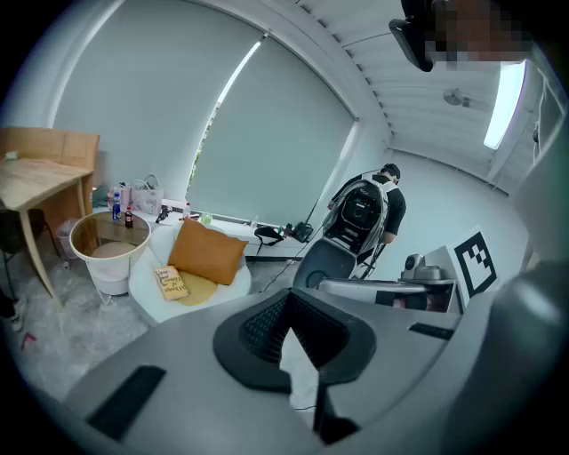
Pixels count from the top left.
**Which is farther out, the spot at x=186, y=147 or the spot at x=291, y=140?**
The spot at x=291, y=140

**Tell me: the spot at x=259, y=167 or the spot at x=170, y=230, which is nearer the camera?**
The spot at x=170, y=230

**Checking: how far is the spot at x=308, y=163 from my camera right now? (Unit: metres)**
1.64 metres

